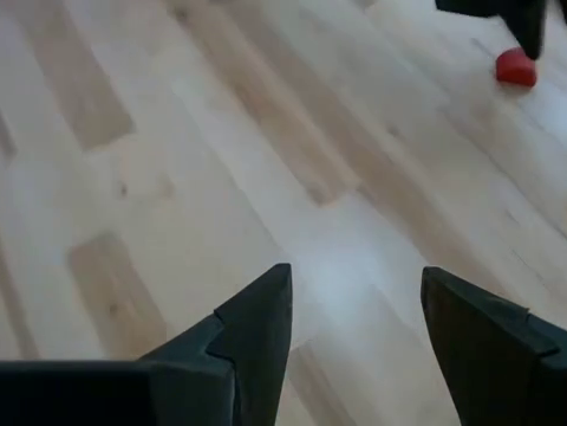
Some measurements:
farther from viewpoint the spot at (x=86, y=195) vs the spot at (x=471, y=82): spot at (x=471, y=82)
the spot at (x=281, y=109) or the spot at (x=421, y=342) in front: spot at (x=421, y=342)
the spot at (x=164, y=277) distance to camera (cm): 28
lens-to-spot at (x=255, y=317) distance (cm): 7
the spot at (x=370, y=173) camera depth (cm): 32
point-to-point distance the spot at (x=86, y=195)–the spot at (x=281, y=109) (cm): 17
